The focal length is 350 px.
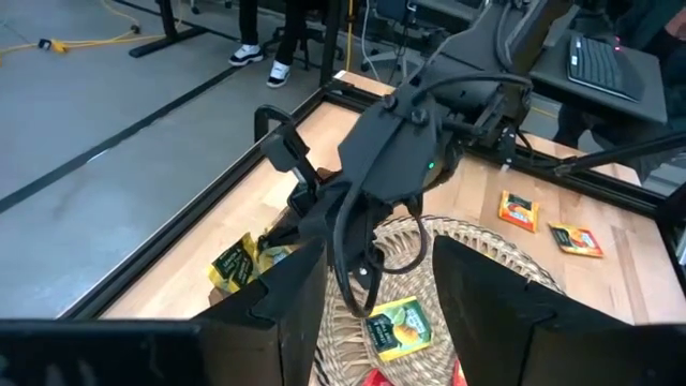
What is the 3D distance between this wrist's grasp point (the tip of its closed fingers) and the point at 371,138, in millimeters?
143

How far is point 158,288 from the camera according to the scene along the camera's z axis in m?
0.41

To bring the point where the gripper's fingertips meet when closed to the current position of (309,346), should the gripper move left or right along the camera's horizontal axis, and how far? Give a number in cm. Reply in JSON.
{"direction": "left", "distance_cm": 2.0}

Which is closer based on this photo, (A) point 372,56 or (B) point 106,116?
(B) point 106,116

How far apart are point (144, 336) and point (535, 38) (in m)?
0.32

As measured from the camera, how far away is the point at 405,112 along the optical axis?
0.759 feet

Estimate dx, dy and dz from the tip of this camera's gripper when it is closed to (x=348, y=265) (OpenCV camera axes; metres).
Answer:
(-0.008, 0.036, 0.168)

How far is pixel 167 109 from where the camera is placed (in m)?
2.02

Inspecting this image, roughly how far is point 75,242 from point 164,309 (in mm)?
1251

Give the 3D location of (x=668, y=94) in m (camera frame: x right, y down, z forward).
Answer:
(0.888, -0.280, 0.949)

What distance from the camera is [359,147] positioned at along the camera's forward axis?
0.24 m

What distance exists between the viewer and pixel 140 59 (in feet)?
7.79

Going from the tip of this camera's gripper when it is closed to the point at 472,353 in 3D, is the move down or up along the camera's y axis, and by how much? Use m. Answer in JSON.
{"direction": "down", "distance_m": 0.018}

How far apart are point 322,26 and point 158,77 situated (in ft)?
3.94

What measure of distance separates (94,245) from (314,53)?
6.726 ft

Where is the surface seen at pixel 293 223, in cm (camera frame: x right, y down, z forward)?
(-5.3, 2.7, 34.7)

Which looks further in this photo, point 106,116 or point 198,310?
point 106,116

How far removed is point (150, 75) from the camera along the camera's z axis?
88.70 inches

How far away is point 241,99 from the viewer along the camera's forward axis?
2230 mm

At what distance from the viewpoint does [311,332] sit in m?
0.09

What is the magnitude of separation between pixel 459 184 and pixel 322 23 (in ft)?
7.51

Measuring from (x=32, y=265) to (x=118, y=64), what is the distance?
5.188ft

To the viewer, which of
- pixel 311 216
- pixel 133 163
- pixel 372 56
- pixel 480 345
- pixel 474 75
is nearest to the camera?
pixel 480 345

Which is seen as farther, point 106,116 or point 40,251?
point 106,116

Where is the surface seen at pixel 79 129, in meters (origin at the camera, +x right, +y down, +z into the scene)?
(-1.382, -0.348, 1.783)

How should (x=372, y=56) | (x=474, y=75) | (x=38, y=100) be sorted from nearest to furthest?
(x=474, y=75) < (x=38, y=100) < (x=372, y=56)

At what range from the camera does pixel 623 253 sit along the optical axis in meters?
0.58
